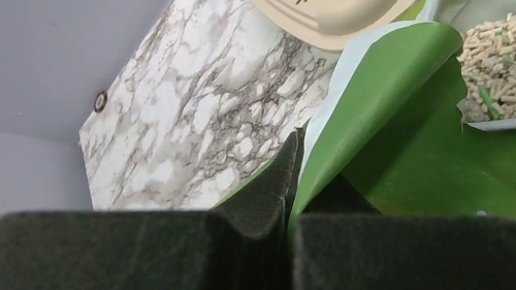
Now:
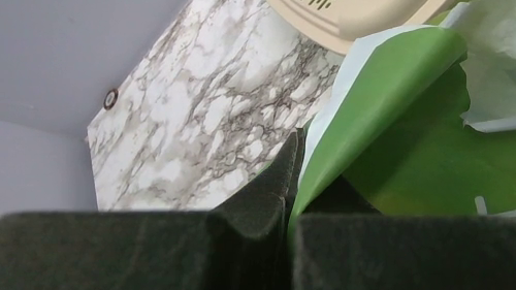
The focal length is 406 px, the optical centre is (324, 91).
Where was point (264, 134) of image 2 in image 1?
[253, 132]
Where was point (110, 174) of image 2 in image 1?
[104, 178]
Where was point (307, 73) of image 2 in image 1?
[292, 68]
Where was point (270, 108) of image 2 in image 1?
[258, 105]
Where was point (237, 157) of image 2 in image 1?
[228, 156]
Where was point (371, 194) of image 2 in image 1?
moved
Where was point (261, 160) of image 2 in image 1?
[251, 158]
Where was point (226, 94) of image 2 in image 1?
[214, 92]
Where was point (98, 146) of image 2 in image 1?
[91, 149]
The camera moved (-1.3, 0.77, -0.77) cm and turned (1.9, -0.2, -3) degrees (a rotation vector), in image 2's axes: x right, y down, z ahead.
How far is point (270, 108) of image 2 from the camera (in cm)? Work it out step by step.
Same point in image 1: (258, 105)
Lens distortion: small
Corrected for the turn = (258, 105) rotated by (-1.9, 0.2, 3) degrees = (258, 115)
Shift in x = 258 − 270 = -12 px
Pixels from centre = 258 − 324 = -66 px
Depth = (focal length × move right − pixels from centre × move ahead) / shift = (406 × (-1.3) − (-66) × (-0.77)) / (-12) = (-527.8 − 50.82) / (-12) = -578.62 / (-12) = 48.2 cm
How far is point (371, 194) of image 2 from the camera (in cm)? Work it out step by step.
Same point in image 1: it moved, so can't triangulate
Estimated depth ≈ 12.2 cm
